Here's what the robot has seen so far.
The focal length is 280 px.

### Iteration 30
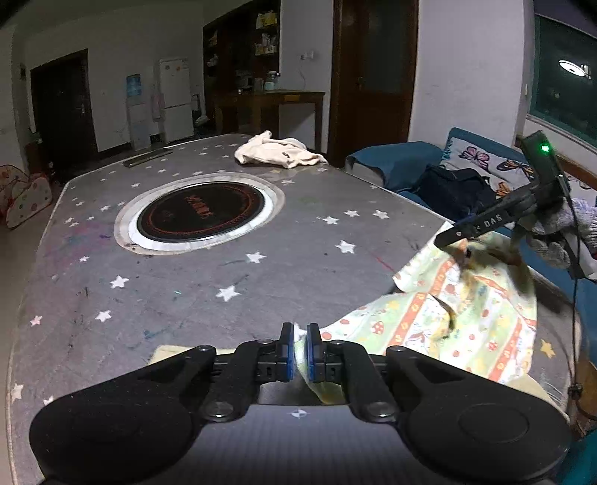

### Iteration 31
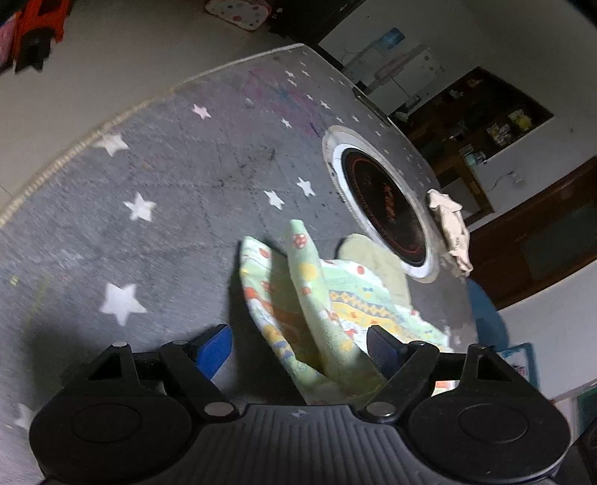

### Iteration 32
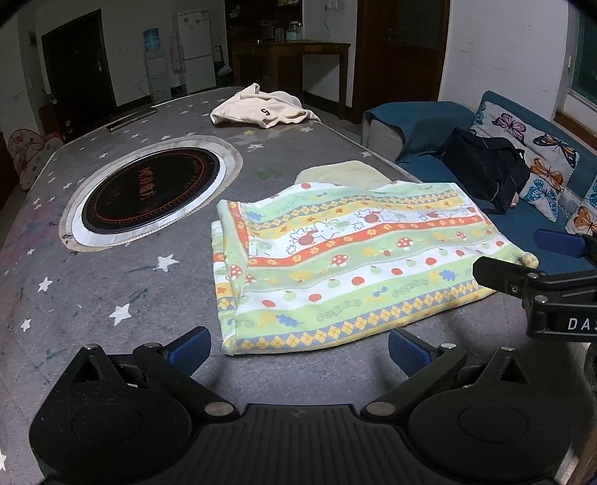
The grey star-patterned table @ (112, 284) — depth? approx. 23.2 cm
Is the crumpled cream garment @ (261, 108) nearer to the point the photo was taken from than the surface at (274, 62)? yep
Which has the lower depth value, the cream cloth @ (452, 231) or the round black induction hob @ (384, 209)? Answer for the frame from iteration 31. the round black induction hob
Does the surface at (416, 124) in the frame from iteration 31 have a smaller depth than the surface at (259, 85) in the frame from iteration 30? nope
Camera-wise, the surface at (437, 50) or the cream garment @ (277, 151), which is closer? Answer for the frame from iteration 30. the cream garment @ (277, 151)
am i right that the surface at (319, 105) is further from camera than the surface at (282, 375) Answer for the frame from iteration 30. yep
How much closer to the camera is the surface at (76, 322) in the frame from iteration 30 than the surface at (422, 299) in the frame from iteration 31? 13.7 cm
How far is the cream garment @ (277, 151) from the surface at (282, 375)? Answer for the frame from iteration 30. approx. 61.9 cm
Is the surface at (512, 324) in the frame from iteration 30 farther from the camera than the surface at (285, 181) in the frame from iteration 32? nope
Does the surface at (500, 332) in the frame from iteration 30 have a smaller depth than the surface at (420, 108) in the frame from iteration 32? yep
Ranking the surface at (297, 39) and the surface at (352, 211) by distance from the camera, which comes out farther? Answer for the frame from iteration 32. the surface at (297, 39)
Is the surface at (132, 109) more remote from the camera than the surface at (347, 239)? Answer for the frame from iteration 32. yep
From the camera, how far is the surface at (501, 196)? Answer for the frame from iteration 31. approx. 210.3 cm
